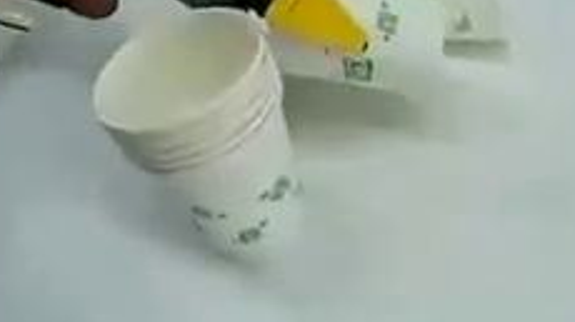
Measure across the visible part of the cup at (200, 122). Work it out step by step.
Real span ≈ 12.0 cm
Endpoints: (160, 22), (253, 256)
Apparent span = sqrt((253 - 160)^2 + (256 - 22)^2) = 252 px
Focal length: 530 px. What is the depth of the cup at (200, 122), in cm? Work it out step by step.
Distance from the camera = focal length * real span / apparent span = 530 * 12.0 / 252 = 25.2 cm
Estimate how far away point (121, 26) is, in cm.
48.5
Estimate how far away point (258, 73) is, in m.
0.196
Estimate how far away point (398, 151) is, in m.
0.284
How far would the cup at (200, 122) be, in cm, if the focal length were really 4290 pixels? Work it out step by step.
Distance from the camera = focal length * real span / apparent span = 4290 * 12.0 / 252 = 204.3 cm
